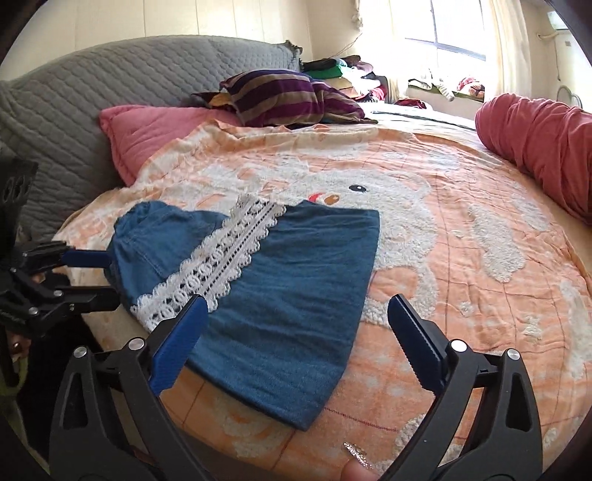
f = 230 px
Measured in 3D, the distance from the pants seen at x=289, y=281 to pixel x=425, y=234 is 19.2 cm.
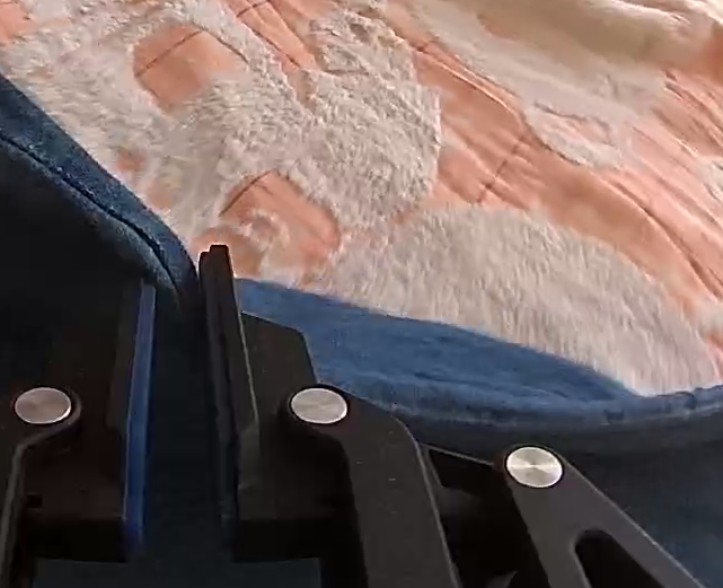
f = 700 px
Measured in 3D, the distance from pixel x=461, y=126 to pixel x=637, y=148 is 12.6 cm.
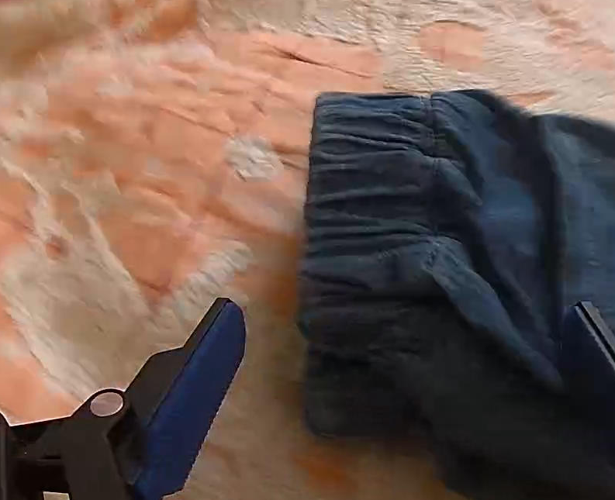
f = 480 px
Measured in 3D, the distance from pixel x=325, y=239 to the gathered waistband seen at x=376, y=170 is 2.5 cm.
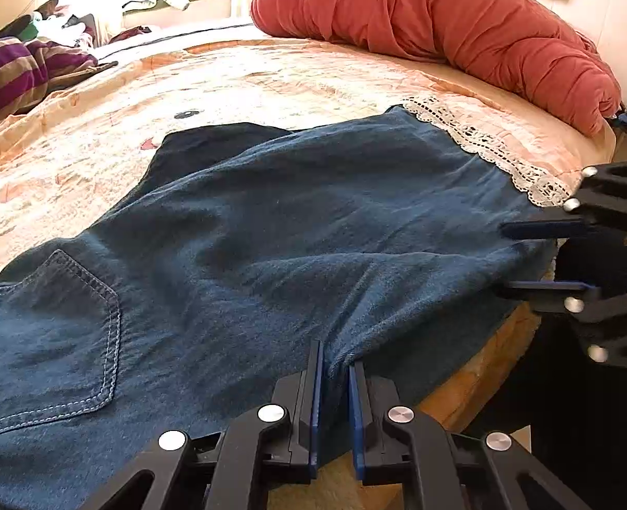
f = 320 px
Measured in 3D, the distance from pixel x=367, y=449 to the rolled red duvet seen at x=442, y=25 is 83.4 cm.
